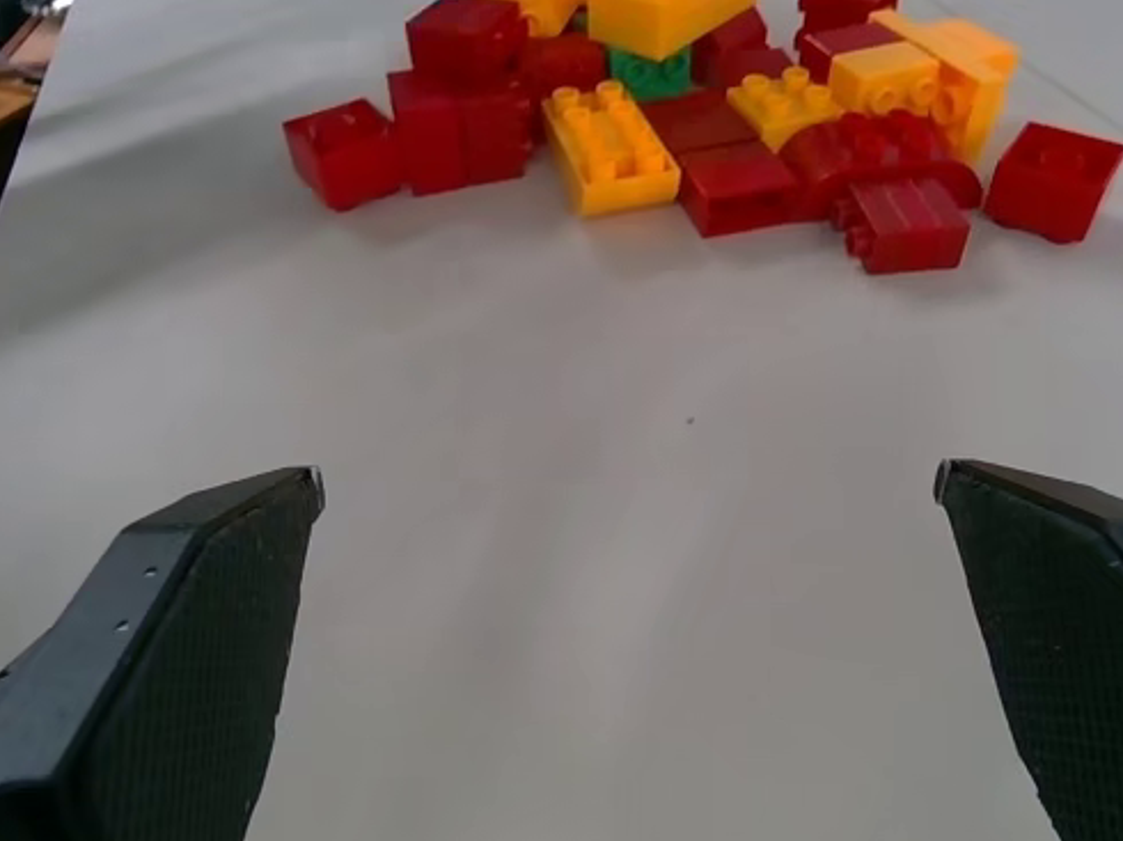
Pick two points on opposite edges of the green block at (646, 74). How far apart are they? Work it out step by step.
Real size ≈ 2.8 cm
Edge pixels: (613, 76), (691, 73)
Apparent size = √((691 - 613)² + (76 - 73)²) = 78 px
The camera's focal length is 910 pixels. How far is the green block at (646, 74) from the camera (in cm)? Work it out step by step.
Distance from the camera = focal length × real size / apparent size = 910 × 2.8 / 78 = 32.7 cm
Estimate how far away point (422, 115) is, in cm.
28.3
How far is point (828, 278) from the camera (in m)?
0.266
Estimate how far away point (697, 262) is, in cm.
27.3
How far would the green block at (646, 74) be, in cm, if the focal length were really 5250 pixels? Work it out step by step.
Distance from the camera = focal length × real size / apparent size = 5250 × 2.8 / 78 = 188.5 cm
